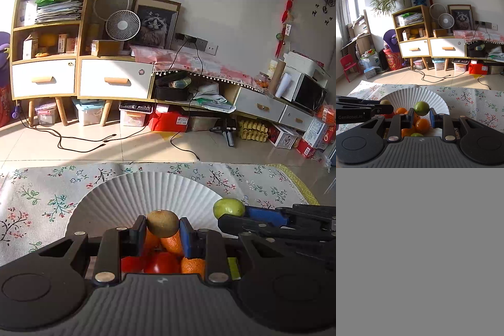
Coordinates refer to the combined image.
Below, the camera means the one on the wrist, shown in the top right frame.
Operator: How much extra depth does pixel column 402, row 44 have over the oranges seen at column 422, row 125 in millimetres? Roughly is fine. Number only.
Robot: 884
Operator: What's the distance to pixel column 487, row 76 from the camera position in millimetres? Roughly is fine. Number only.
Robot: 841
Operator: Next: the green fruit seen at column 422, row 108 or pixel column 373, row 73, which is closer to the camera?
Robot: green fruit seen at column 422, row 108
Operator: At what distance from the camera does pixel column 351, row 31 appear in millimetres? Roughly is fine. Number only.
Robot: 1617
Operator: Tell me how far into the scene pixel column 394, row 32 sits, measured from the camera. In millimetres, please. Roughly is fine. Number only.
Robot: 1123
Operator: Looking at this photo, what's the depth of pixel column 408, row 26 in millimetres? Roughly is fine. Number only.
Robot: 1041
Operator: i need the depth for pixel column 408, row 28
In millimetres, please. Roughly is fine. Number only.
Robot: 1025
